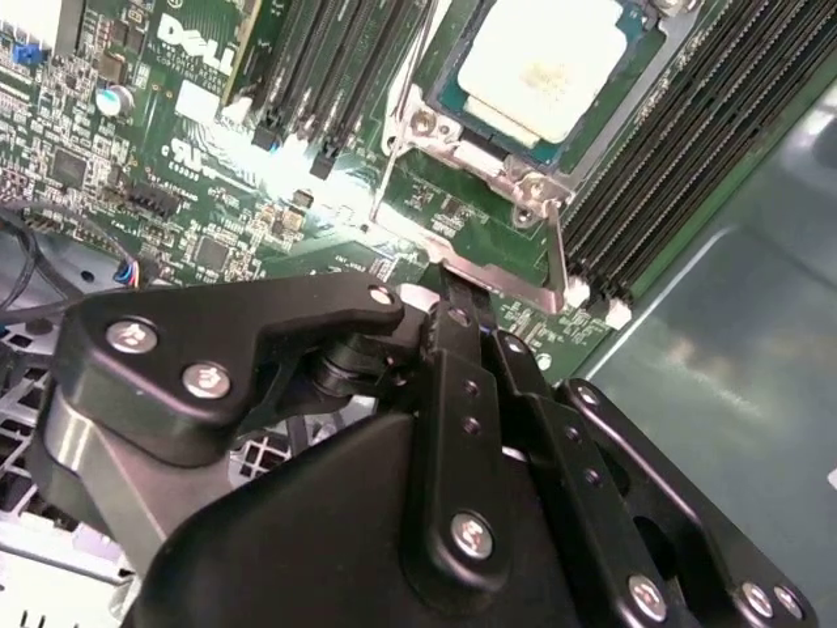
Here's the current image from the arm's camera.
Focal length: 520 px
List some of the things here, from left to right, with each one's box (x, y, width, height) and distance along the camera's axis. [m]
- green computer motherboard: [0, 0, 837, 382]; 0.187 m
- black RAM slot: [245, 0, 69, 109]; 0.169 m
- black RAM slot: [269, 0, 75, 136]; 0.174 m
- black RAM slot: [301, 0, 77, 137]; 0.178 m
- black RAM slot: [313, 0, 100, 177]; 0.167 m
- black RAM slot: [564, 0, 205, 255]; 0.195 m
- black RAM slot: [575, 3, 220, 269]; 0.178 m
- black RAM slot: [592, 5, 237, 271]; 0.193 m
- black RAM slot: [619, 17, 218, 266]; 0.176 m

